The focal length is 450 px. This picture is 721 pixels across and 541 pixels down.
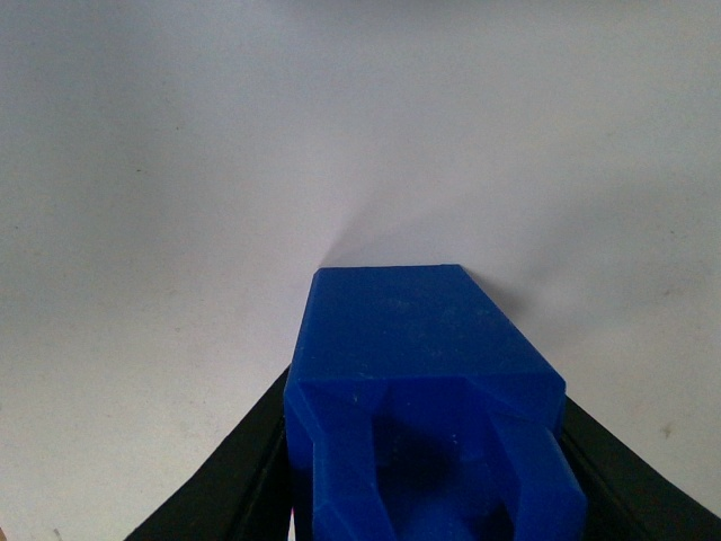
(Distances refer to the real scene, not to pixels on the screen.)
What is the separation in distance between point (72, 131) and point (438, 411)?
11.6 centimetres

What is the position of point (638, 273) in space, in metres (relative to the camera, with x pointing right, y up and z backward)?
(0.085, 0.001, -0.136)

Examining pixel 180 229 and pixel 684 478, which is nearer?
pixel 180 229

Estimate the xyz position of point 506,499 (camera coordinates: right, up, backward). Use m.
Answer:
(0.021, -0.032, -0.064)

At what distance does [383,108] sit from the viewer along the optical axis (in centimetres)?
11.8

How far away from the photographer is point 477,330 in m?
0.085

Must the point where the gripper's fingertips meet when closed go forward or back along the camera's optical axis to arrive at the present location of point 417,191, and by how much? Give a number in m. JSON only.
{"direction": "forward", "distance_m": 0.024}

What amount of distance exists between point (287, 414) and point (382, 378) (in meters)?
0.016

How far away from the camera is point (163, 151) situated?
0.119 m

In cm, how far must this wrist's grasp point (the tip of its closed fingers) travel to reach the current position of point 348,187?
5.3

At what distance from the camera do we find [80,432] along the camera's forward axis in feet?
0.460

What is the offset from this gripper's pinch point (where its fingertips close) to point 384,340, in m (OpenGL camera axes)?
(-0.004, 0.011, 0.019)

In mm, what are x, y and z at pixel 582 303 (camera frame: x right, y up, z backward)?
(68, -9, -137)

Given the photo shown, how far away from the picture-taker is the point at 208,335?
13.4 centimetres

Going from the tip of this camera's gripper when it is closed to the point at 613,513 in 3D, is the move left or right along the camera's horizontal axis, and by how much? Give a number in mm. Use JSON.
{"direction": "right", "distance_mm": 28}

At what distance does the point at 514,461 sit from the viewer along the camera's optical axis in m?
0.062

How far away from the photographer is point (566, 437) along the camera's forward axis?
0.073 meters

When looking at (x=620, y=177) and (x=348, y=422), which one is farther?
(x=620, y=177)

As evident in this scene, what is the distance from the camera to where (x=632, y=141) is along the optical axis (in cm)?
12.5

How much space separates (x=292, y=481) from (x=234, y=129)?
0.289ft

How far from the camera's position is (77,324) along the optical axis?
13.1 cm

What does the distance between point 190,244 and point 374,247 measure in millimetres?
52

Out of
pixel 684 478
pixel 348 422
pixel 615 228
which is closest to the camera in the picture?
pixel 348 422

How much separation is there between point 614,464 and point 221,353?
0.106 metres

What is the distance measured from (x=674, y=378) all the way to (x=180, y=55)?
0.583ft

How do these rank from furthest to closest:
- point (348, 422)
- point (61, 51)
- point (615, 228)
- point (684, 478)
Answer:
point (684, 478) → point (615, 228) → point (61, 51) → point (348, 422)
